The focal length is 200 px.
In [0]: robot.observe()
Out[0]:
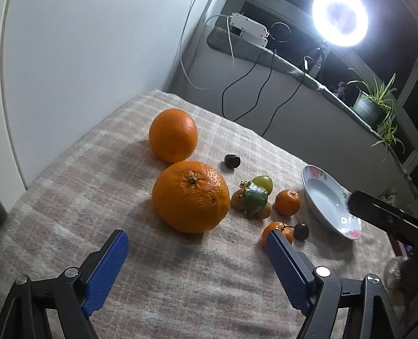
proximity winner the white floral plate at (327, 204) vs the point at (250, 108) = The white floral plate at (327, 204).
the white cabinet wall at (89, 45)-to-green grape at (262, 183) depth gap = 11.0 centimeters.
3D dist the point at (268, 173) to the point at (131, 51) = 31.7 centimeters.
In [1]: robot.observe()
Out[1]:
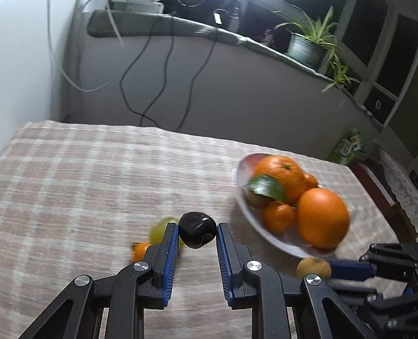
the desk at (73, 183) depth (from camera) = 18.4 centimeters.
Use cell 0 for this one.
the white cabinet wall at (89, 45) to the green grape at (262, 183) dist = 28.9 centimeters.
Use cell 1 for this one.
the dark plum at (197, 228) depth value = 11.4 centimeters.
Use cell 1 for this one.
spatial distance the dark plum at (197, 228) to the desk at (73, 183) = 16.3 centimeters.
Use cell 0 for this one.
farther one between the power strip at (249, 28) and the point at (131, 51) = The power strip at (249, 28).
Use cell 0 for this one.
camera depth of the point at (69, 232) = 13.3 centimeters.
